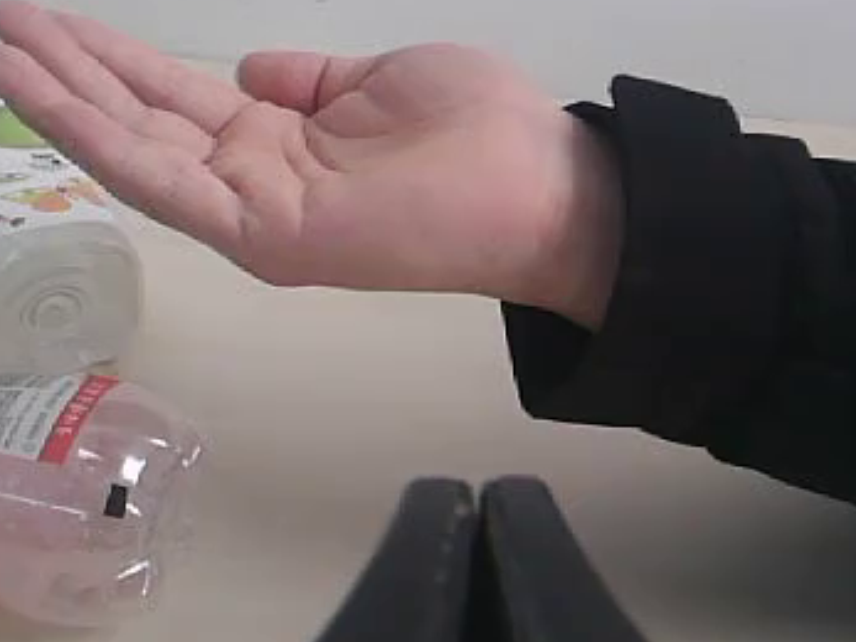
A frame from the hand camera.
Should the TCP slide left or right to align with the bottle at (33, 492)? Return JSON.
Answer:
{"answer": "left"}
What forward distance along the gripper's axis separates the fingertips from the bottle at (33, 492) (inches)? Return JSON.
Answer:
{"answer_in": 5.8}
